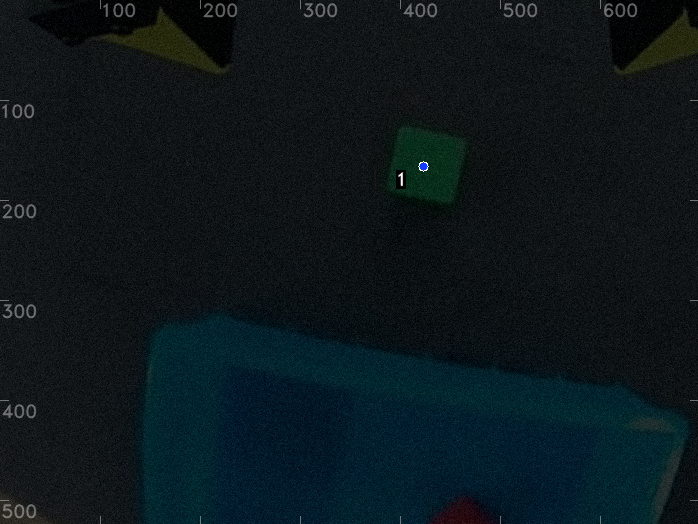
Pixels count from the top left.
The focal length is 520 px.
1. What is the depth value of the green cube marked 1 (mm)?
225
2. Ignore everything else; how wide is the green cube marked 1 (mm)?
31
